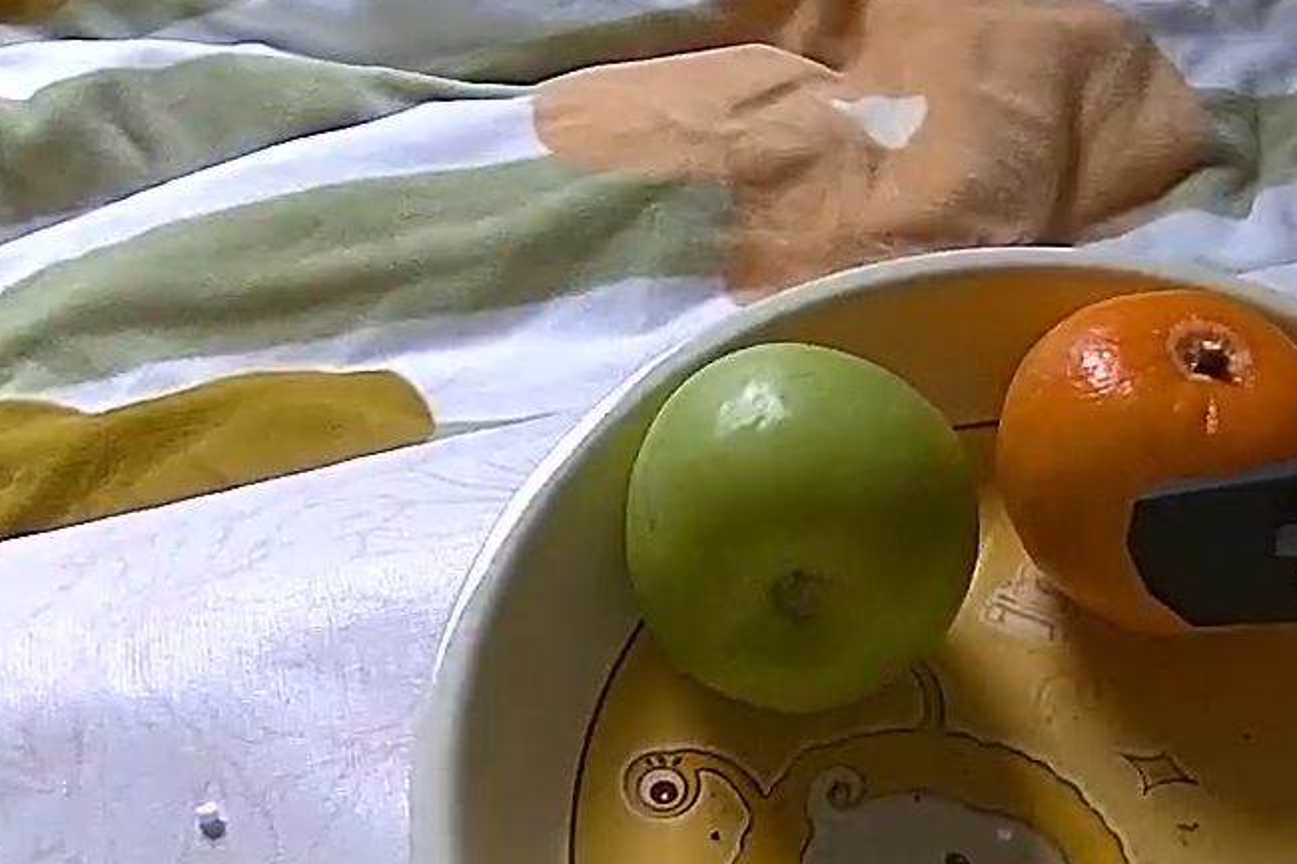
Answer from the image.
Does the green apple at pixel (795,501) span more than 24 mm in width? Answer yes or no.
Yes.
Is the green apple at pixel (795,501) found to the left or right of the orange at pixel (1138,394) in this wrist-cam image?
Left.
